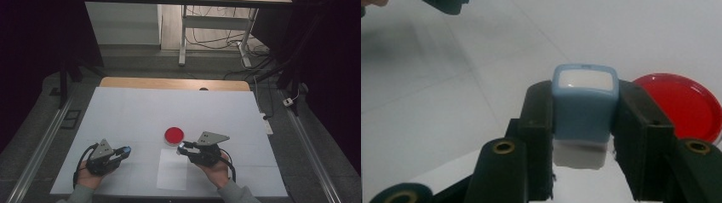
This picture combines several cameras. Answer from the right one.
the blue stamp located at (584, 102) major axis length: 29 millimetres
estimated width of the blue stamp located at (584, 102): 21 millimetres
